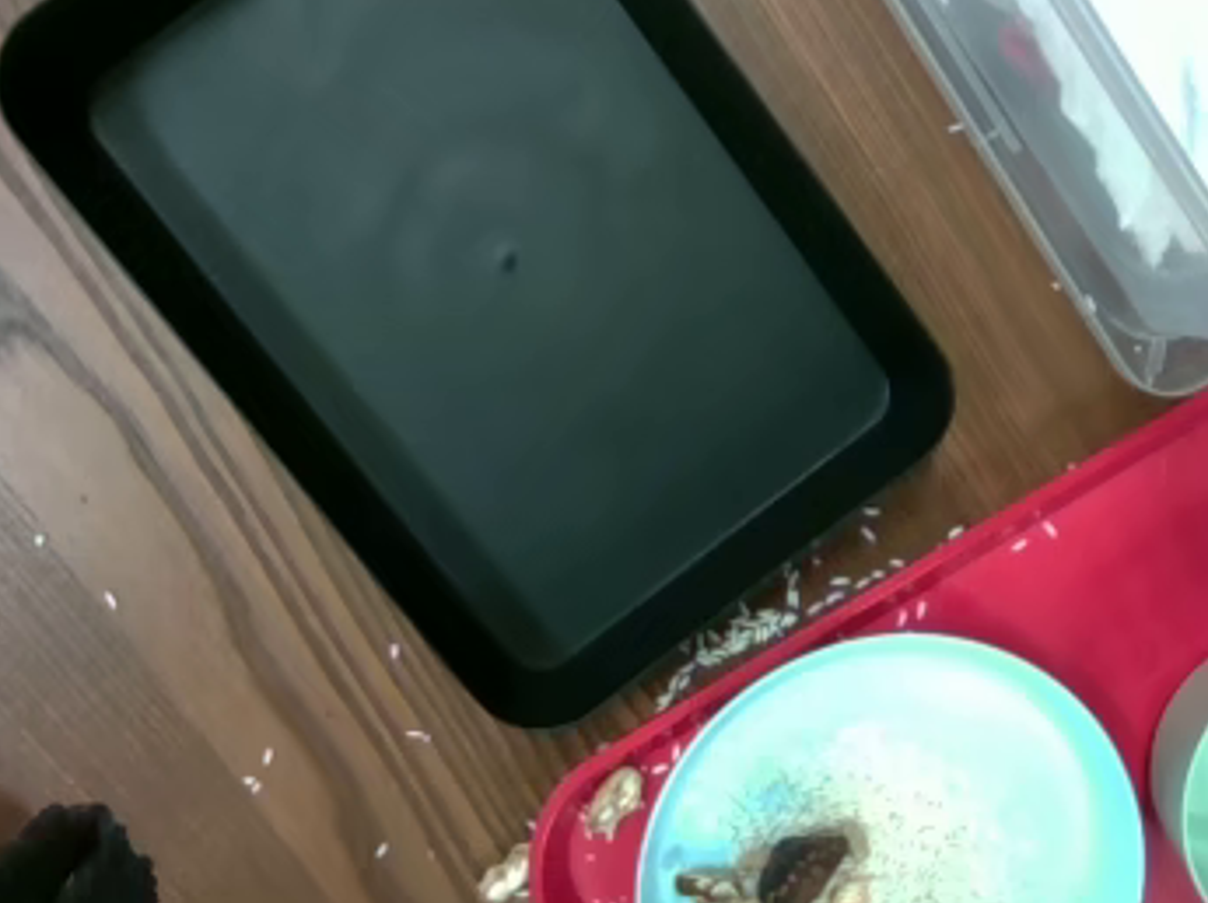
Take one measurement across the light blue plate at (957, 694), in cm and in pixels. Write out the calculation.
True span ~ 18.7 cm
Edge pixels: (639, 862), (1143, 862)
Apparent span = 1143 - 639 = 504 px
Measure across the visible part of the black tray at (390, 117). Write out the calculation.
True span ~ 20.8 cm
Edge pixels: (243, 411), (722, 52)
Apparent span = sqrt((722 - 243)**2 + (411 - 52)**2) = 599 px
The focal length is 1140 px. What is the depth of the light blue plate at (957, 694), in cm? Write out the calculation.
Distance from the camera = focal length * true span / apparent span = 1140 * 18.7 / 504 = 42.3 cm
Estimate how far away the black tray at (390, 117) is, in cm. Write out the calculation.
Distance from the camera = focal length * true span / apparent span = 1140 * 20.8 / 599 = 39.6 cm
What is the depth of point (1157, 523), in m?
0.426
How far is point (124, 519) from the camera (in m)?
0.393
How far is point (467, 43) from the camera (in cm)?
38.8
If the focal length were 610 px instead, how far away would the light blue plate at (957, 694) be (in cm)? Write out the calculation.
Distance from the camera = focal length * true span / apparent span = 610 * 18.7 / 504 = 22.6 cm
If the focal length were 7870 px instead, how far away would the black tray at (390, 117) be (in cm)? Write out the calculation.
Distance from the camera = focal length * true span / apparent span = 7870 * 20.8 / 599 = 273.3 cm
